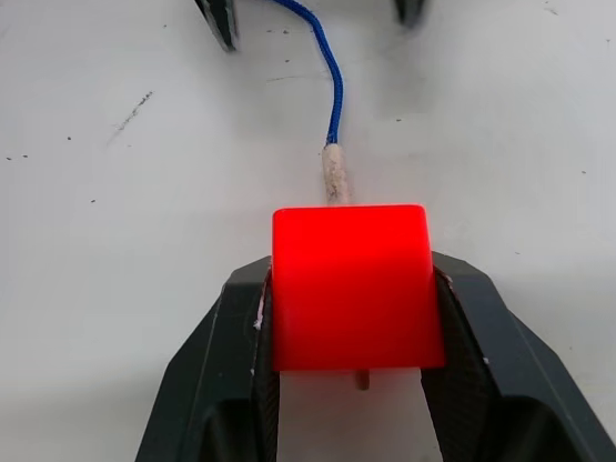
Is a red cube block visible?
Yes.
